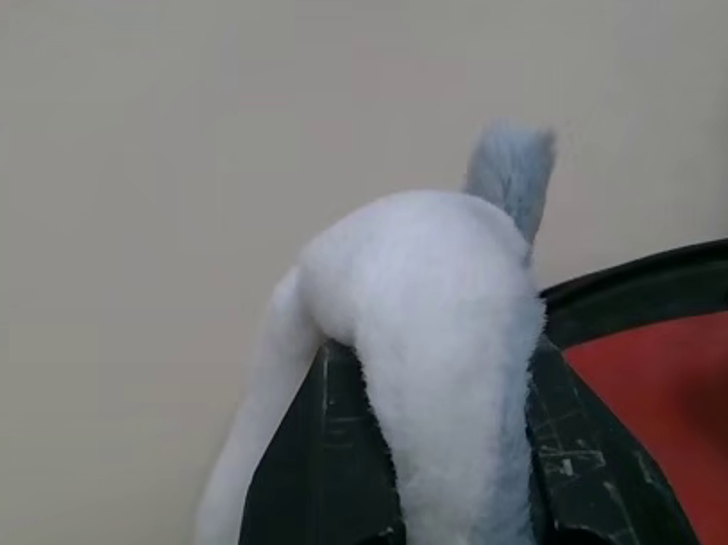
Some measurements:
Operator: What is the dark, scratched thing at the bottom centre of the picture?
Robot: gripper
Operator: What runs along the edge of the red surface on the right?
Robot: A curved black rim runs along the edge of the red surface.
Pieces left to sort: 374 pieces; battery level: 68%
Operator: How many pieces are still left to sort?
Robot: 374 pieces
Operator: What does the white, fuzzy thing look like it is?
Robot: a piece of plush fabric
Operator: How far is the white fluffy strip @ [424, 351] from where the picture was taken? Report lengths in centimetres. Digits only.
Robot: 7.0
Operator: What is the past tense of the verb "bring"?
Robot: brought
